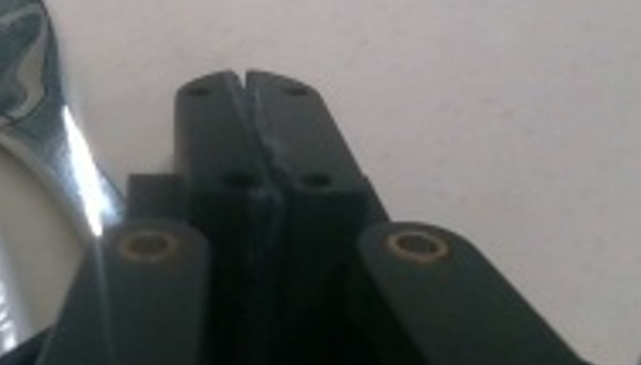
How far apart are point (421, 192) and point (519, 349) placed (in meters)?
0.05

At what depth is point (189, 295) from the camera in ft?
0.23

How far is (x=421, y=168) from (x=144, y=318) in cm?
6.5

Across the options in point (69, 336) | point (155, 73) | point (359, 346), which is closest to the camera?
point (69, 336)

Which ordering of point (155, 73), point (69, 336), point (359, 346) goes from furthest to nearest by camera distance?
point (155, 73)
point (359, 346)
point (69, 336)

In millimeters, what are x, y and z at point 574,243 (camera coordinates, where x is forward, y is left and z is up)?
(127, -40, -10)

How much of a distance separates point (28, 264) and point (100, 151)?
0.02m

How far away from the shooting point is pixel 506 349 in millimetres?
68

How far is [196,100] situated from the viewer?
0.10 metres

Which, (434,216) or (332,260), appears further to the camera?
(434,216)

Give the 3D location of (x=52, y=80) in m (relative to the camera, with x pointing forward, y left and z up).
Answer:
(0.105, 0.039, 0.015)

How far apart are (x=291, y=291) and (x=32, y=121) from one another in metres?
0.05

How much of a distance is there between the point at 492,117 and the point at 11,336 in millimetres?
84

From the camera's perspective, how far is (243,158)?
8.8 centimetres

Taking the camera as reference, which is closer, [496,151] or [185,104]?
[185,104]

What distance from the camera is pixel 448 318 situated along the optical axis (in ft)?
0.23

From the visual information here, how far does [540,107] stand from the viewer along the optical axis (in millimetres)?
128

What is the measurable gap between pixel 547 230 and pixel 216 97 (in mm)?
59

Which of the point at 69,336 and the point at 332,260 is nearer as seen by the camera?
the point at 69,336

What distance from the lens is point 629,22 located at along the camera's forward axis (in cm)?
13.4

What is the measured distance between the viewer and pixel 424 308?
72 millimetres

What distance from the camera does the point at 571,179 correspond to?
0.13 metres

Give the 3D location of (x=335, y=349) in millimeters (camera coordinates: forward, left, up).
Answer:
(88, -1, -20)
